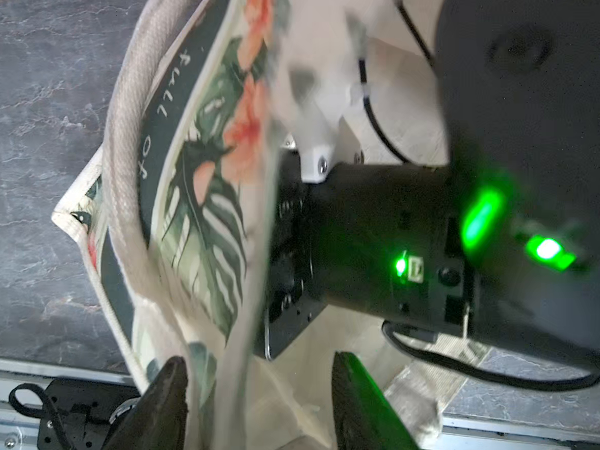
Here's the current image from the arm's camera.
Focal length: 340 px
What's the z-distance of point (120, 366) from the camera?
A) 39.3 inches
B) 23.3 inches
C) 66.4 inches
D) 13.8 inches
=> D
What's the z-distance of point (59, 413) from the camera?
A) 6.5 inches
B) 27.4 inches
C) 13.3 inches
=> C
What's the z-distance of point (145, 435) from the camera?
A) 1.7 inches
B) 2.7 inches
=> B
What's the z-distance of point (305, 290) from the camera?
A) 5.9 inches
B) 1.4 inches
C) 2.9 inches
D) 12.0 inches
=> A
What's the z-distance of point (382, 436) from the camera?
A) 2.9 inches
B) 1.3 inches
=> A
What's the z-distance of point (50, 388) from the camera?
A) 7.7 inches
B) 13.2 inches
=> B
